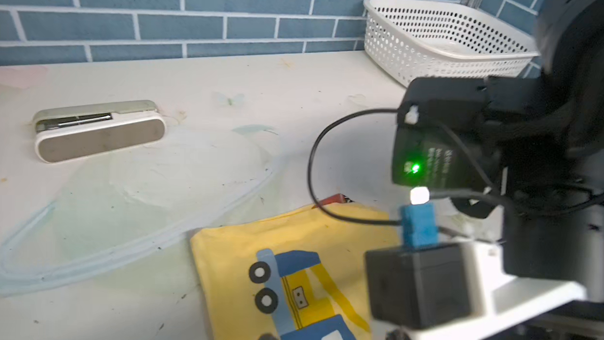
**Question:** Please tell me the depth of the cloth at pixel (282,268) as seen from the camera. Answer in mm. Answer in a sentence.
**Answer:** That's 270 mm.

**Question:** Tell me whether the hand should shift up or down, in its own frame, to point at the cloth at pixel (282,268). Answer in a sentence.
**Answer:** You'd move down.

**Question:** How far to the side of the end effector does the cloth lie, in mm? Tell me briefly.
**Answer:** 41 mm to the left or so.

